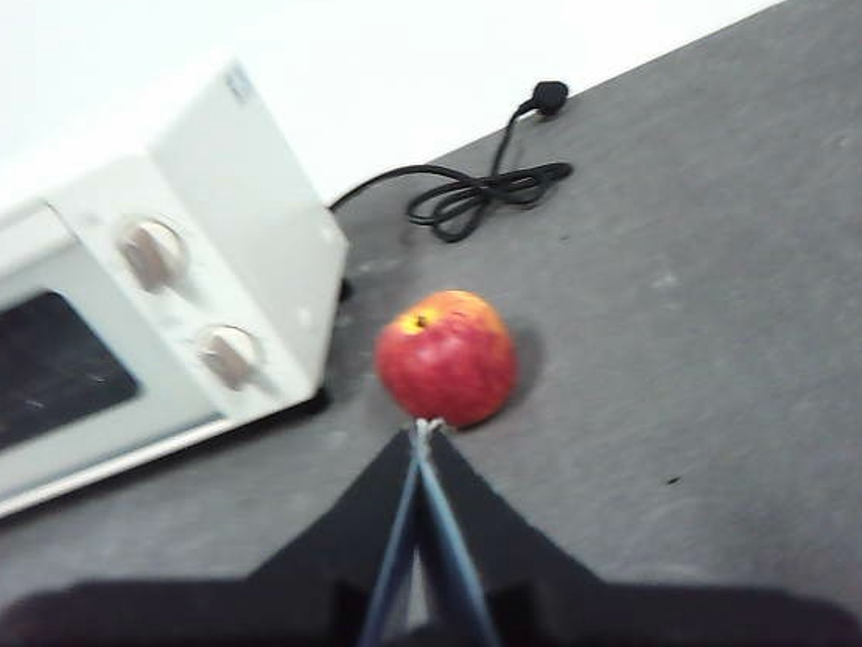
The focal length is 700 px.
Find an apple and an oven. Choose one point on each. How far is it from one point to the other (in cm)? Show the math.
Apple: at (444, 356), depth ≈ 36.4 cm
Oven: at (115, 297), depth ≈ 39.8 cm
Difference across the image ≈ 18.7 cm
Depth difference = 39.8 − 36.4 = 3.4 cm
Straight-line distance = √(difference across the image² + depth difference²) = √(18.7² + 3.4²) = 19.0 cm
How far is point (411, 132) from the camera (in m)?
0.77
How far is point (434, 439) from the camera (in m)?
0.12
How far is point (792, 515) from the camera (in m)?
0.28
